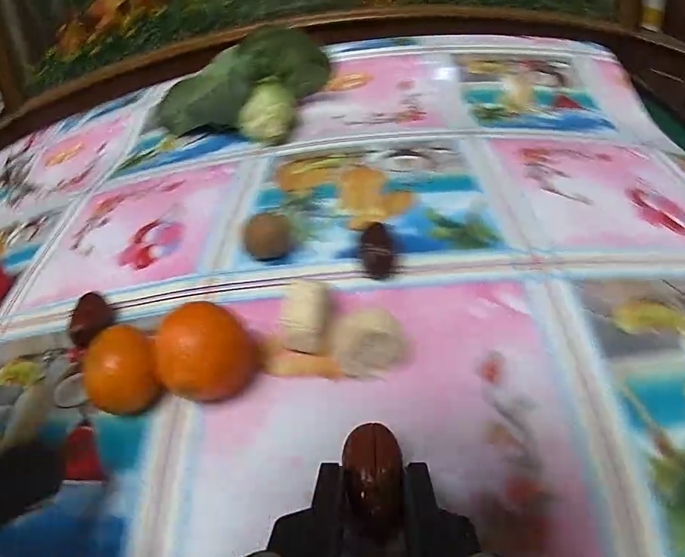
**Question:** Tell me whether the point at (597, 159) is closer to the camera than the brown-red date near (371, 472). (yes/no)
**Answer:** no

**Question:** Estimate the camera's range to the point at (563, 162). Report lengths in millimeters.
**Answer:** about 250 millimeters

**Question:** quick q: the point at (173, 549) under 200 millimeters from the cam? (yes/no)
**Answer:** yes

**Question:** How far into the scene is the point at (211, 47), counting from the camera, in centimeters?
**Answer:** about 99.1 centimeters

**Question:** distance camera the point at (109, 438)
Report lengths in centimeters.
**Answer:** about 13.8 centimeters

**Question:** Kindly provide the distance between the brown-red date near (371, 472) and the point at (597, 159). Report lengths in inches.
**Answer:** about 9.9 inches

